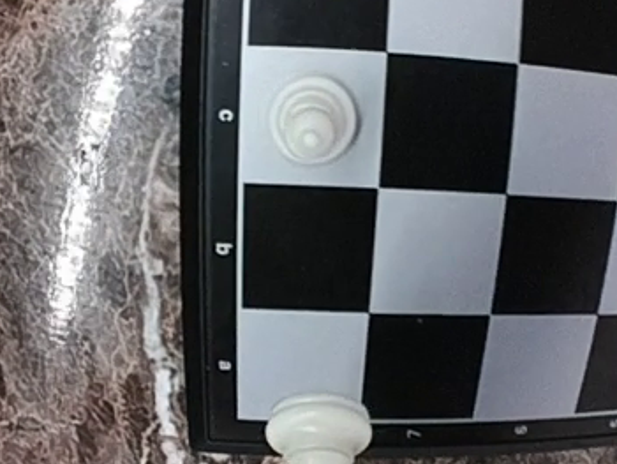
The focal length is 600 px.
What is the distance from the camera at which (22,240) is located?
160 mm

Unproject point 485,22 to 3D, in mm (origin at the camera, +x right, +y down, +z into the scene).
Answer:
(41, -48, 129)

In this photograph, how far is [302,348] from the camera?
151 mm

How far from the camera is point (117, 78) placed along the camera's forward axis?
0.487 feet

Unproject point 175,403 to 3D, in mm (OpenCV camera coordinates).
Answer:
(-40, 51, 174)

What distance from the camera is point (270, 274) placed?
0.145 meters

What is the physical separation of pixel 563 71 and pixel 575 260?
0.157 feet

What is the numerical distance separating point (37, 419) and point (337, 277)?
111mm

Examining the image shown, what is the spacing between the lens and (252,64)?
13.2 cm

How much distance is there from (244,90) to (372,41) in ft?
0.102

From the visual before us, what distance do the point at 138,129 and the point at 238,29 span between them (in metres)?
0.041

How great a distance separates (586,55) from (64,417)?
18.2cm

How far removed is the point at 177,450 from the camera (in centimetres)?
17.9

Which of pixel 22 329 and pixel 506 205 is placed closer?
pixel 506 205

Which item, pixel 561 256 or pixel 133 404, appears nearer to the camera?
pixel 561 256

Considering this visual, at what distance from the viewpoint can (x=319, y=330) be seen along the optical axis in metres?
0.149

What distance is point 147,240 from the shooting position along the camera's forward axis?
160 mm

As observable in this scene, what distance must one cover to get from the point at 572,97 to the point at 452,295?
0.057 m

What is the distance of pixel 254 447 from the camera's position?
15.9cm

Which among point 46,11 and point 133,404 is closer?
point 46,11

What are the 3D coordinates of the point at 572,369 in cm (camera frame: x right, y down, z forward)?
(7.3, 3.8, 15.4)
